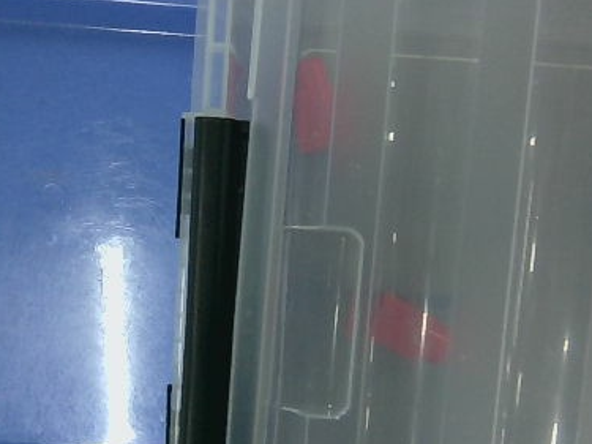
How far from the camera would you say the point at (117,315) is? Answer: 49.3 centimeters
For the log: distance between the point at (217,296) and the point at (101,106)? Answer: 22.0 centimeters
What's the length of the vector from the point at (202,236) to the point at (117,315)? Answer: 20.2 centimeters
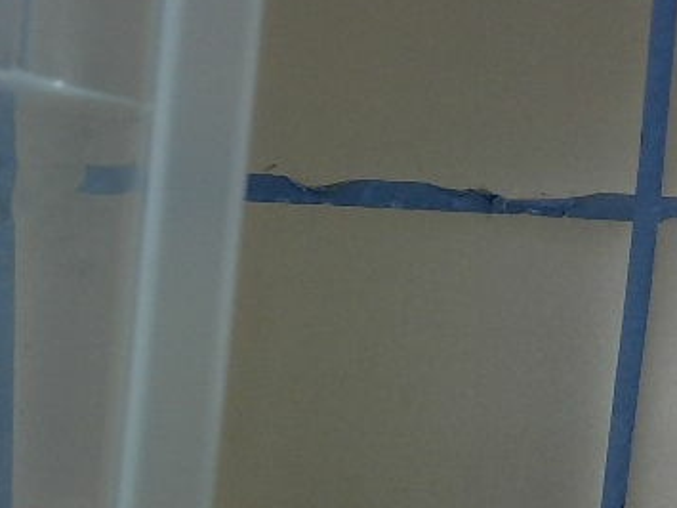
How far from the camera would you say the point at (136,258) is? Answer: 32.0 centimeters
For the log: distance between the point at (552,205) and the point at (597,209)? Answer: 1.8 centimeters
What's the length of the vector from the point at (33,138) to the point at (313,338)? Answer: 12.5 centimeters
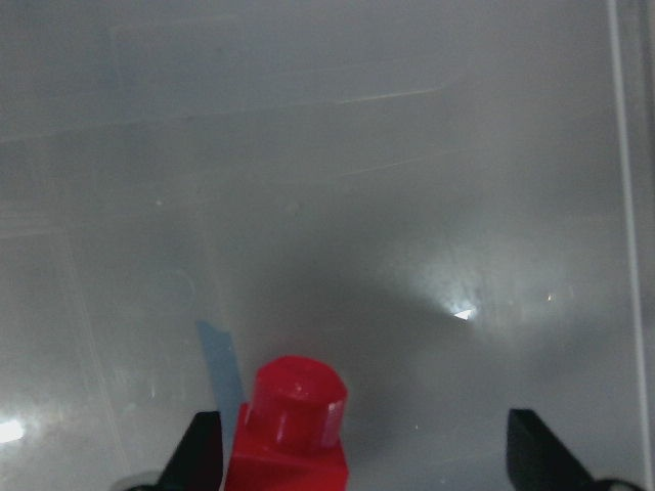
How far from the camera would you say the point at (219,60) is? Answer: 14.1 centimeters
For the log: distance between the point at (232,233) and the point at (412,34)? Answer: 8.4 centimeters
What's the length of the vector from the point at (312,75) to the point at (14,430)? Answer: 14.5 centimeters
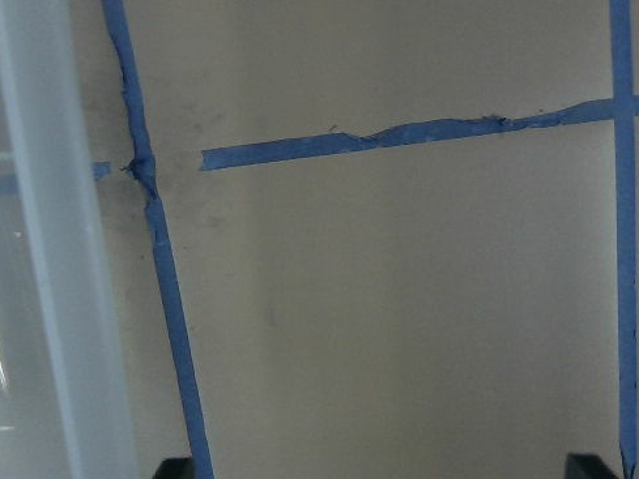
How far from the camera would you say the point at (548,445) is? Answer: 33.5 centimeters
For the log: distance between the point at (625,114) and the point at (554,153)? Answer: 3.9 centimeters
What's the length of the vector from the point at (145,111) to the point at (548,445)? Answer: 28.1 centimeters
